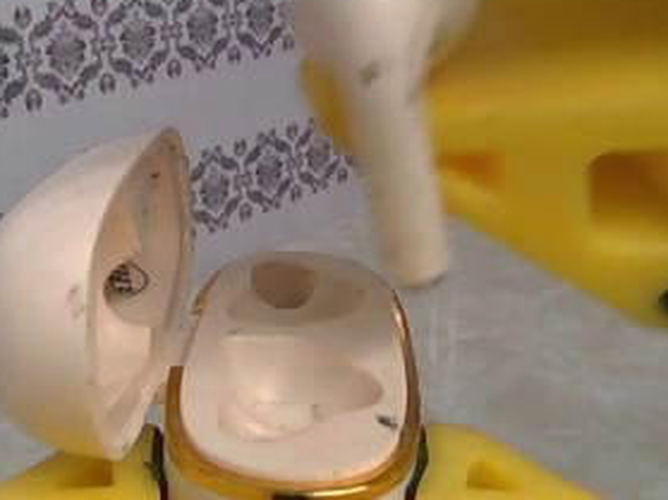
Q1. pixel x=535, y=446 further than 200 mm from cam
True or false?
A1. true

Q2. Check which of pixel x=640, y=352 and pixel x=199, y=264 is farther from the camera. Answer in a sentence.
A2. Ranking pixel x=640, y=352 and pixel x=199, y=264 by depth, the farther comes out as pixel x=199, y=264.

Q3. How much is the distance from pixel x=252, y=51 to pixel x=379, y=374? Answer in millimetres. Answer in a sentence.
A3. The segment joining pixel x=252, y=51 and pixel x=379, y=374 has a length of 682 mm.

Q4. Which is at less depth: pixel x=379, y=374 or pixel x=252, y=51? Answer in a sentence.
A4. Of pixel x=379, y=374 and pixel x=252, y=51, the shallower in depth is pixel x=379, y=374.

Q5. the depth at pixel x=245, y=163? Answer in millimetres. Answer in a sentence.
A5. The estimated depth of pixel x=245, y=163 from the camera is 771 mm.

